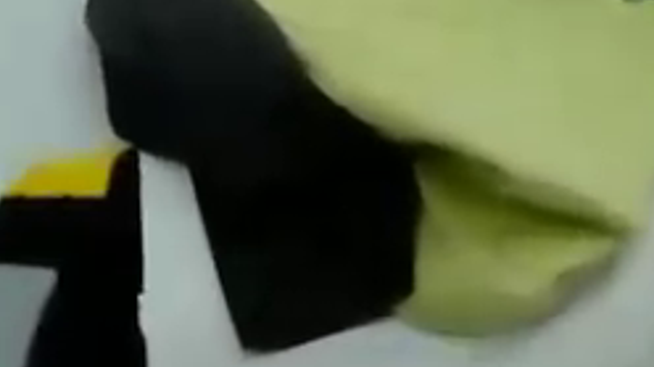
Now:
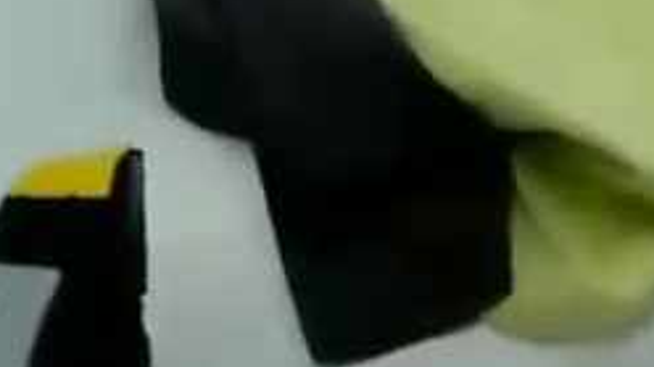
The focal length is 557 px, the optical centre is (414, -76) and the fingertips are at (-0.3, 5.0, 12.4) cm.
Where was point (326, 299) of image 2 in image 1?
[250, 295]
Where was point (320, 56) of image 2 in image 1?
[238, 87]
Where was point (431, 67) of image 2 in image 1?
[332, 91]
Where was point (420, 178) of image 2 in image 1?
[331, 188]
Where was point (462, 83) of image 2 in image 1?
[363, 104]
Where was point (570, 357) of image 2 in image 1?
[482, 350]
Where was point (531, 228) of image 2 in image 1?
[433, 231]
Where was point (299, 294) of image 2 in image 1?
[228, 289]
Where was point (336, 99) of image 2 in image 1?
[252, 122]
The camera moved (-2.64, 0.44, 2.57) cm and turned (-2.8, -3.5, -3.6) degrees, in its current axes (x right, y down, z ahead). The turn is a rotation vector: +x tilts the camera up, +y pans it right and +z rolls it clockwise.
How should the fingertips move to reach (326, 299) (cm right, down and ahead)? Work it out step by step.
Match in image 1: (250, 295)
Lens distortion: too large to triangulate
Depth ≈ 13.1 cm
Right of the camera ≈ -2.5 cm
Down from the camera ≈ 10.7 cm
From the fingertips = (right, down, depth) - fingertips = (-2.5, 10.7, 13.1) - (-0.3, 5.0, 12.4) = (-2.2, 5.7, 0.7) cm
Between the fingers? no
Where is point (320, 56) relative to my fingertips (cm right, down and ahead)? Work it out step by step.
Match in image 1: (238, 87)
Lens distortion: too large to triangulate
Depth ≈ 16.6 cm
Right of the camera ≈ -2.9 cm
Down from the camera ≈ 4.1 cm
From the fingertips = (right, down, depth) - fingertips = (-2.9, 4.1, 16.6) - (-0.3, 5.0, 12.4) = (-2.6, -0.9, 4.2) cm
Between the fingers? no
